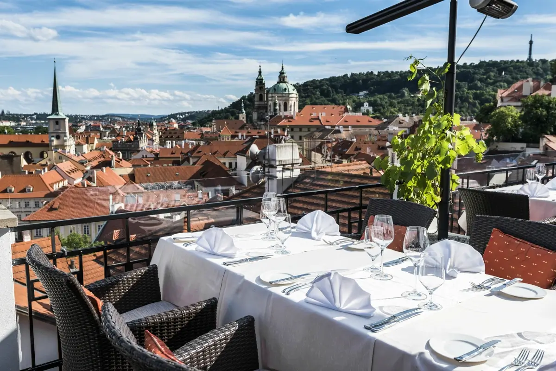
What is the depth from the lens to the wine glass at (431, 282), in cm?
141.4
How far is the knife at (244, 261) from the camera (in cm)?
208.6
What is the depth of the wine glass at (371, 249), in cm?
177.0
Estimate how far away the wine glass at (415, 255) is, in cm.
160.8
